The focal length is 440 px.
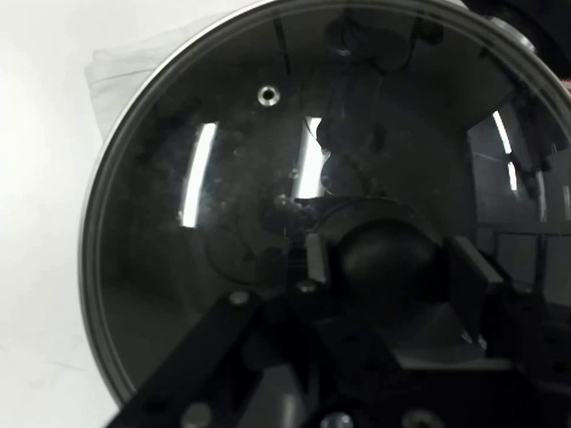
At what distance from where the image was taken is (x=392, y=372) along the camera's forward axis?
0.086 metres

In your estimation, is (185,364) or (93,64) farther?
(93,64)

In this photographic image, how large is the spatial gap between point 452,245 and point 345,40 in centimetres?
11.3

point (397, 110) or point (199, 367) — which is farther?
point (397, 110)

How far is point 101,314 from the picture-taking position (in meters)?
0.211

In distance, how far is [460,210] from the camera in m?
0.214

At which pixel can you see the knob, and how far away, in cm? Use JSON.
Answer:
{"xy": [389, 262], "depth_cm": 15.8}

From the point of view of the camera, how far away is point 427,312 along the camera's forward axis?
0.520 feet

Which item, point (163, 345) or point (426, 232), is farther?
point (163, 345)

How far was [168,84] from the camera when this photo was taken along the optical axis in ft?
0.680

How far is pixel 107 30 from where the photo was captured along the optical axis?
1.011 feet

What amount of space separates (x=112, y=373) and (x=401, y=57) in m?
0.204

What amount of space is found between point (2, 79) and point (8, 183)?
71 millimetres

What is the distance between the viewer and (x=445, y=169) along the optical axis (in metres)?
0.213

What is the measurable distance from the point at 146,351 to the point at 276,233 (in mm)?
85

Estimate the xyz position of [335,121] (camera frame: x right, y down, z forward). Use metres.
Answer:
(0.025, -0.045, 0.213)

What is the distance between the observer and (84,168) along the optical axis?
0.313 metres

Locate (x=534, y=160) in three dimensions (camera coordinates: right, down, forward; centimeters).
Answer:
(12.3, -2.7, 21.1)
